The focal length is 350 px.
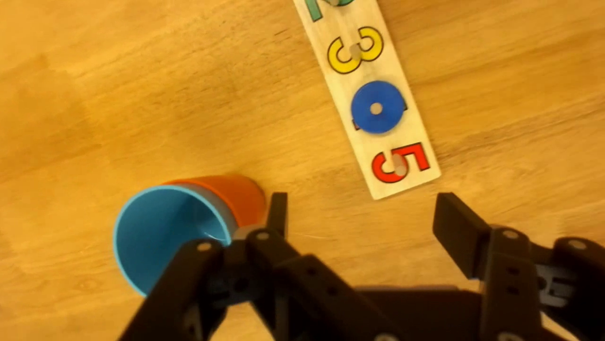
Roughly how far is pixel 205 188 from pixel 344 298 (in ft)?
0.53

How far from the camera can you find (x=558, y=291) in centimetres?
11.4

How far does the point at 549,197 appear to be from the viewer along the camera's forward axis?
0.26 m

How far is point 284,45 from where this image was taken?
0.904 feet

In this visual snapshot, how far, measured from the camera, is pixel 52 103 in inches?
12.88

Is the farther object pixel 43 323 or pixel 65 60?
pixel 43 323

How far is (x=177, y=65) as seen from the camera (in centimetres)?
29.6

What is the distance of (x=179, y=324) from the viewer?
0.08m

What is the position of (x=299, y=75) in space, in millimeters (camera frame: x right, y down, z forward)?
(-3, -77, 277)

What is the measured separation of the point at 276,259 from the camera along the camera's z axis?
105 mm

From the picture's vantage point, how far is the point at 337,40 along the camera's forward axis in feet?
0.84

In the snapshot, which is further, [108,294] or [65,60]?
[108,294]

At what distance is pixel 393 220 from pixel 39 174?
13.47 inches

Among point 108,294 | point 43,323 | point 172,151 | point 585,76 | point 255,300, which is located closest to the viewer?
point 255,300

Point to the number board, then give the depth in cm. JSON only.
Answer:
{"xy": [347, 86], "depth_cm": 26.1}

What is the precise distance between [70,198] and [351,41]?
0.996ft

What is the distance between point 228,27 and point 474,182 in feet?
0.75

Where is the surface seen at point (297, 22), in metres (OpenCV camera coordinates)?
(-0.005, -0.117, 0.270)
